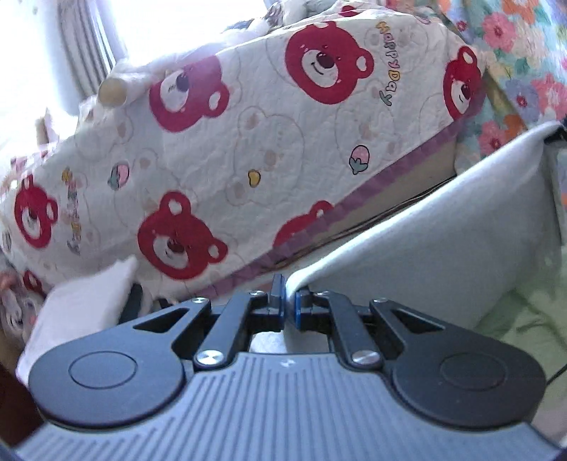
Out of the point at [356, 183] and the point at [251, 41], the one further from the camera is the point at [356, 183].
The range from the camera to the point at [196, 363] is 58 mm.
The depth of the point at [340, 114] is 634 mm.
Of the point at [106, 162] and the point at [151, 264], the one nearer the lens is the point at [106, 162].
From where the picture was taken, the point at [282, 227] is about 702 mm away.
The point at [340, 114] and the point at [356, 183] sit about 189 mm from each other.
